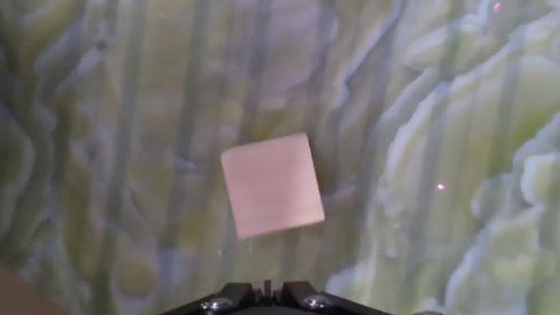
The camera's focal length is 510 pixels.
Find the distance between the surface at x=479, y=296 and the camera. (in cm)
Maybe 33.4 centimetres.

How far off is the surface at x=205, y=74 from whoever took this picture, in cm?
The camera is 33.1 centimetres from the surface at x=205, y=74.

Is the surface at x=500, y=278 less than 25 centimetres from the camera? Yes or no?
no

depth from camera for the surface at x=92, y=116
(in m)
The depth is 0.336 metres.

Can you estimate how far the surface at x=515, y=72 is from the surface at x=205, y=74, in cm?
My estimate is 19.5 centimetres.

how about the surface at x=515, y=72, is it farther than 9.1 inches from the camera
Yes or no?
yes

